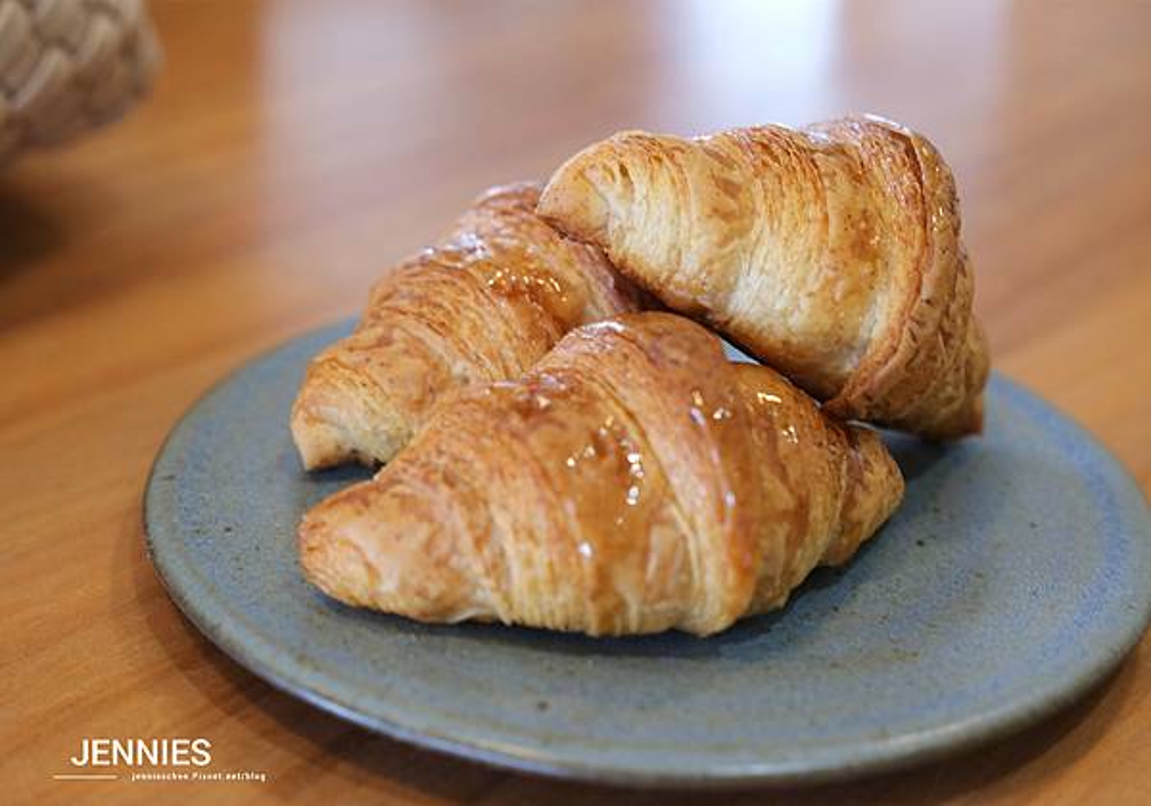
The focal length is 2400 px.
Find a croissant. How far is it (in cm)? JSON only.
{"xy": [610, 492], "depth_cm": 47.5}
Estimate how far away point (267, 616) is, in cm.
48.3
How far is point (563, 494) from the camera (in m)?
0.474
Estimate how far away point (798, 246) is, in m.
0.513
